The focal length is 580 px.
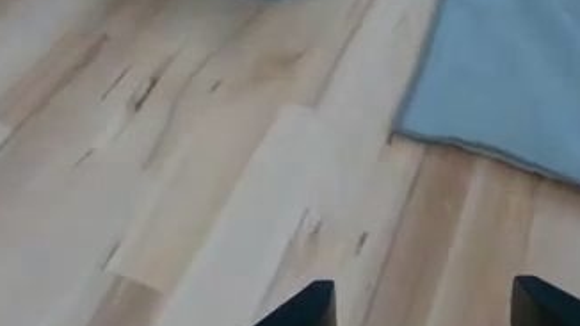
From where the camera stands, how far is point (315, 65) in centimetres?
40.5

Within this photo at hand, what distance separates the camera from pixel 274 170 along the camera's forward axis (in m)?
0.354

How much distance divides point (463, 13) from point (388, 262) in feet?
0.735

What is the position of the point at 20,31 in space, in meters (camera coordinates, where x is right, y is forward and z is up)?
(-0.173, 0.406, 0.084)

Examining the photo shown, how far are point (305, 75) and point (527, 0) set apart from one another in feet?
0.662

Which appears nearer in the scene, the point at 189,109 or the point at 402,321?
the point at 402,321

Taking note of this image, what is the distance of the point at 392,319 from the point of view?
0.991ft

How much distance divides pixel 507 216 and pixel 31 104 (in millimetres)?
298

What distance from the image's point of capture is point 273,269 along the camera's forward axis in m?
0.317

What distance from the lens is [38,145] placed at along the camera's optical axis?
0.356 m

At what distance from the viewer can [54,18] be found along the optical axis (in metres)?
0.415

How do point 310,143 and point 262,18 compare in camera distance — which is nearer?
point 310,143

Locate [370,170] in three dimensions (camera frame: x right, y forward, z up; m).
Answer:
(0.051, 0.357, -0.005)

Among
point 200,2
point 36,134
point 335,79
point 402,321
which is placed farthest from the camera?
point 200,2

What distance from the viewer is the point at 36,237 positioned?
322 mm

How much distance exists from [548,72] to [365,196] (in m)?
0.183

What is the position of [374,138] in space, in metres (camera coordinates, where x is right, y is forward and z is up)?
(0.055, 0.371, 0.016)

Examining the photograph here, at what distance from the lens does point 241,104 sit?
38.2cm

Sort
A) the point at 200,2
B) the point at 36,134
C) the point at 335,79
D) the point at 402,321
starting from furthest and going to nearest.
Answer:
the point at 200,2 → the point at 335,79 → the point at 36,134 → the point at 402,321

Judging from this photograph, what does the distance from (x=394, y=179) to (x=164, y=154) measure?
139 millimetres

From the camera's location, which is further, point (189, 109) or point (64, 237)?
point (189, 109)

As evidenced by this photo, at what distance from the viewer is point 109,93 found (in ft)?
1.249

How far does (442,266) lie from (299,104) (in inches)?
5.55
